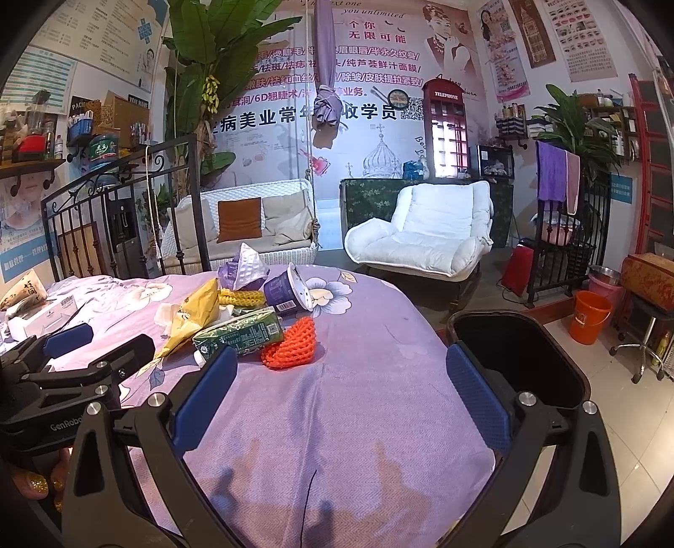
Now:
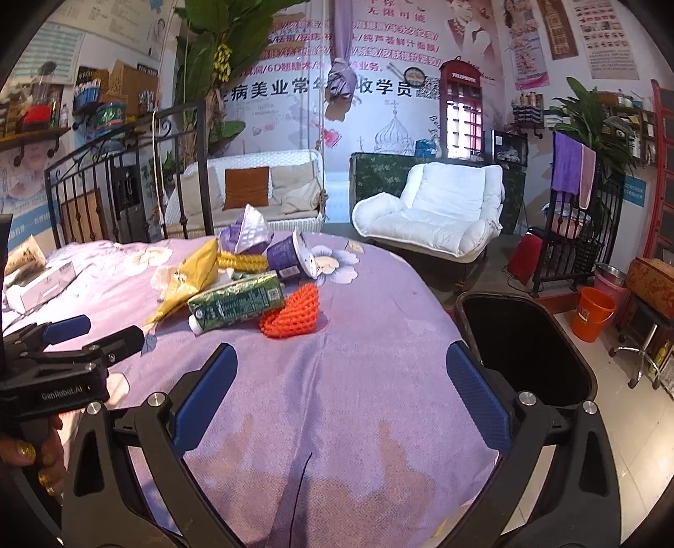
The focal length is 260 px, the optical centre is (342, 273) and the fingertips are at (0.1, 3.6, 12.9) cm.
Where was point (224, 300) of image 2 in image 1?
[227, 336]
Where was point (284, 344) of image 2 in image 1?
[285, 375]
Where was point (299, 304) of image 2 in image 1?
[297, 337]
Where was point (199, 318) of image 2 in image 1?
[204, 353]
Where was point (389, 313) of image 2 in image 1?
[381, 340]
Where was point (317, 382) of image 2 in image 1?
[317, 408]
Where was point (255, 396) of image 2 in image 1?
[261, 423]
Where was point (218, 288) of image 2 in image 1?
[220, 324]
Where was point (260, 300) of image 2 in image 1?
[260, 335]
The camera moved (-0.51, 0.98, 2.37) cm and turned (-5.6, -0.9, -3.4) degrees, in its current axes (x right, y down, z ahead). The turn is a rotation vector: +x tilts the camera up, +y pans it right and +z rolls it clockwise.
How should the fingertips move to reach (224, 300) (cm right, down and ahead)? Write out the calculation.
Same point in image 1: (227, 336)
Lens distortion: small
Corrected for the turn = (227, 336) rotated by (5.6, 0.9, 3.4) degrees = (231, 303)
Disparity in x = 231 - 224 = 7 px, too small to triangulate
Depth by eye ~ 29.5 cm
Right of the camera ~ -14.4 cm
Down from the camera ~ 3.4 cm
From the fingertips = (right, down, depth) - fingertips = (-14.4, 3.4, 29.5) - (0.1, 3.6, 12.9) = (-14.5, -0.2, 16.6) cm
Is that point where the fingertips would close? no
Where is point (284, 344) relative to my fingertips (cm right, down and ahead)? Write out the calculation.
Same point in image 1: (285, 375)
Lens distortion: small
Corrected for the turn = (285, 375) rotated by (5.6, 0.9, 3.4) degrees = (286, 343)
Disparity in x = 286 - 284 = 2 px, too small to triangulate
Depth by eye ~ 28.6 cm
Right of the camera ~ -6.6 cm
Down from the camera ~ 8.2 cm
From the fingertips = (right, down, depth) - fingertips = (-6.6, 8.2, 28.6) - (0.1, 3.6, 12.9) = (-6.7, 4.6, 15.7) cm
Is that point where the fingertips would close? no
